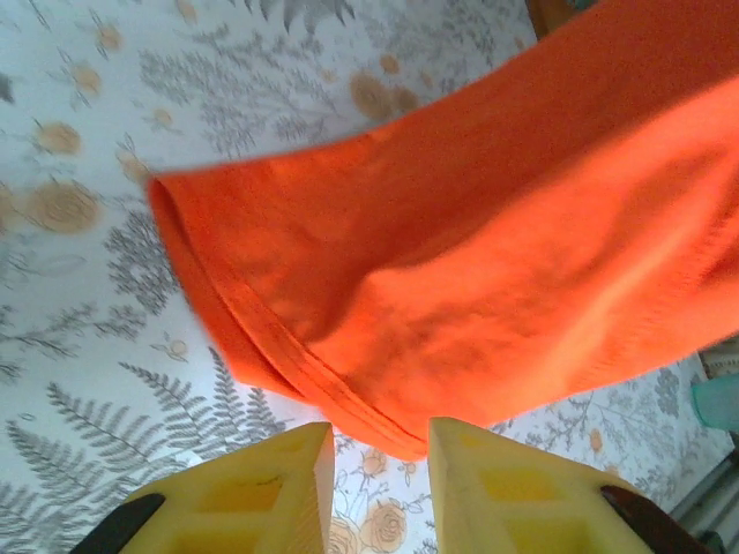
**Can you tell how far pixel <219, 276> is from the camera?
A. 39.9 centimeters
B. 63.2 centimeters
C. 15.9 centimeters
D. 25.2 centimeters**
D

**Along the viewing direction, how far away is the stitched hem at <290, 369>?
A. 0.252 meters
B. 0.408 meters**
A

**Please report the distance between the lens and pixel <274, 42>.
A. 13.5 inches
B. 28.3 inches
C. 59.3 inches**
A

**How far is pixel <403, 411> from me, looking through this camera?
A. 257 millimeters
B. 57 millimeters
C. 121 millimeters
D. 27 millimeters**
A

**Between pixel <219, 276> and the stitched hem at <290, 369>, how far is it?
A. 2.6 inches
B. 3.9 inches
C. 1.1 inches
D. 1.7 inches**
A

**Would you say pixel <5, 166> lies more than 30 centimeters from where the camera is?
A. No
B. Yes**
A

